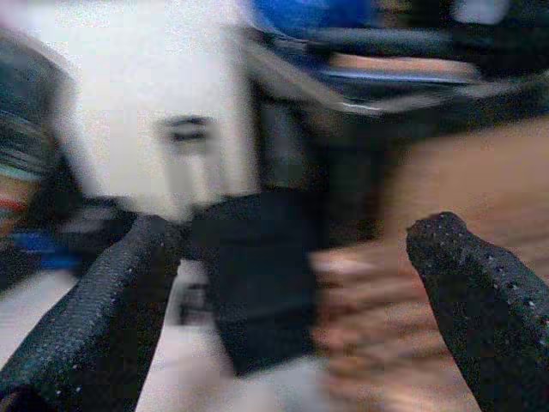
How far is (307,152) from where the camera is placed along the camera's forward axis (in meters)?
0.862

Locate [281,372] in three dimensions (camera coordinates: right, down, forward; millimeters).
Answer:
(19, 402, 808)

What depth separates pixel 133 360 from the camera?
70 mm

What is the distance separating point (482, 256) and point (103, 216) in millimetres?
1019

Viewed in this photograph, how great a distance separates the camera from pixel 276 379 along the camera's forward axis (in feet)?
2.613

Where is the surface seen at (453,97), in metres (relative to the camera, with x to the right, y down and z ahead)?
(0.216, -0.124, 0.412)

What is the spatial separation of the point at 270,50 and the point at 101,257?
693 millimetres

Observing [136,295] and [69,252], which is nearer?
[136,295]

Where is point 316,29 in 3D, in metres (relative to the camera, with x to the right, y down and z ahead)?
(0.082, -0.322, 0.647)

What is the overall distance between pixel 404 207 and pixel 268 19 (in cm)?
47.9

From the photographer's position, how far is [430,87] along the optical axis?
1.394ft

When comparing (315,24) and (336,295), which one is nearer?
(336,295)

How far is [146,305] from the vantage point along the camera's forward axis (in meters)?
0.077

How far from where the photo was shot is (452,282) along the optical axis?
0.082m

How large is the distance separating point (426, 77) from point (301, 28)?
330 mm

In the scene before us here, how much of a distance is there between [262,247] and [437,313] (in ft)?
2.489

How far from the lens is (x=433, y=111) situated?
41.5cm

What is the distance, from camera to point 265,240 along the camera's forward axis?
0.856 m

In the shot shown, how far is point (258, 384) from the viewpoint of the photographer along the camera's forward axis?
31.11 inches

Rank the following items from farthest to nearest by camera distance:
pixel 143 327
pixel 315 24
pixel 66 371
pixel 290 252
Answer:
pixel 290 252 > pixel 315 24 > pixel 143 327 > pixel 66 371

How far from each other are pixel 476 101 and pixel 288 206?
1.884ft

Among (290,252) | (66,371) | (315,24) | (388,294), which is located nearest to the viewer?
(66,371)

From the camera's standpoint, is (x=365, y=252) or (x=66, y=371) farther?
(x=365, y=252)
